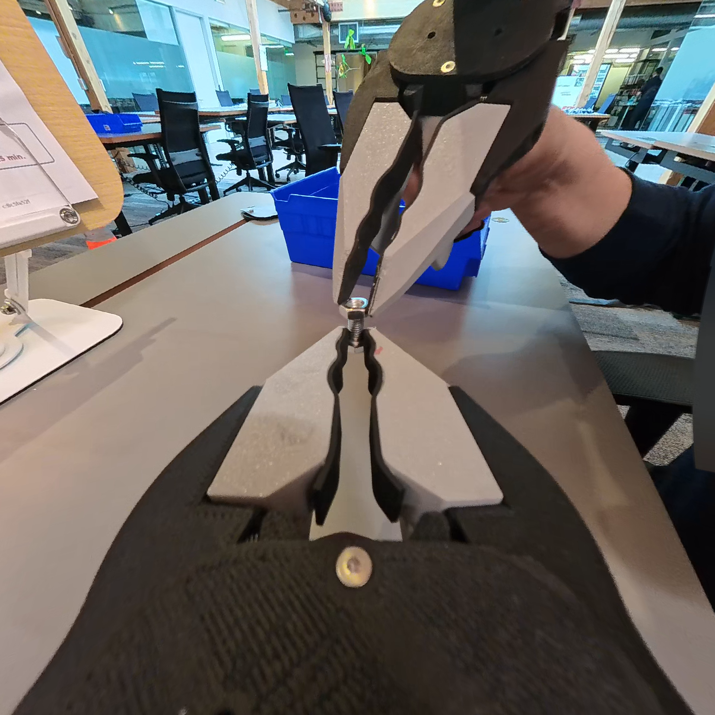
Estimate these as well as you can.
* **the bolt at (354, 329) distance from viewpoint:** 14.1 cm
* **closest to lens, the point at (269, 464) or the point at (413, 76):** the point at (269, 464)
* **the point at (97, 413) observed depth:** 25.2 cm
